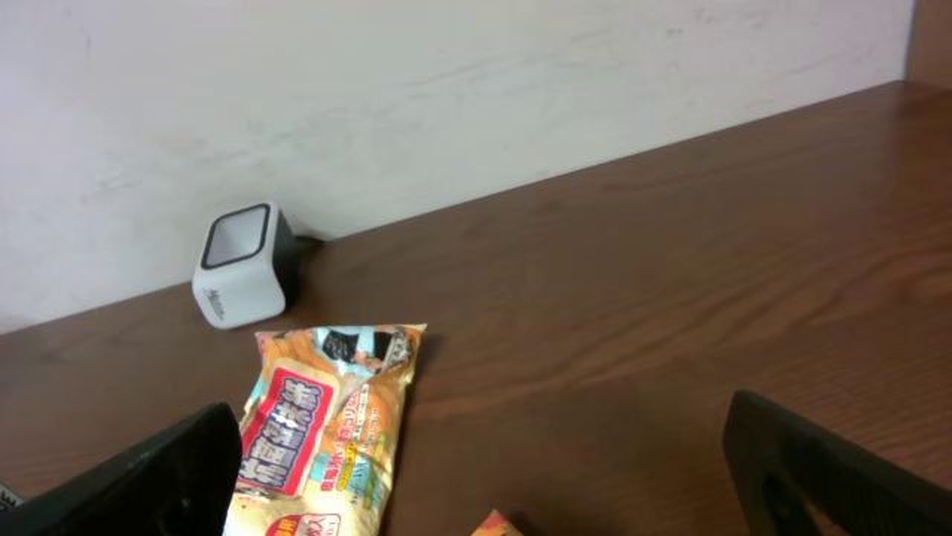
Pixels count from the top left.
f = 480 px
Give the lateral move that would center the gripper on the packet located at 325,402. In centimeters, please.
left 9.6 centimeters
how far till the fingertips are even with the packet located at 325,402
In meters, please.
0.176 meters
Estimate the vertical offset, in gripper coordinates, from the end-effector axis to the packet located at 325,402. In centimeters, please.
down 14.0 centimeters
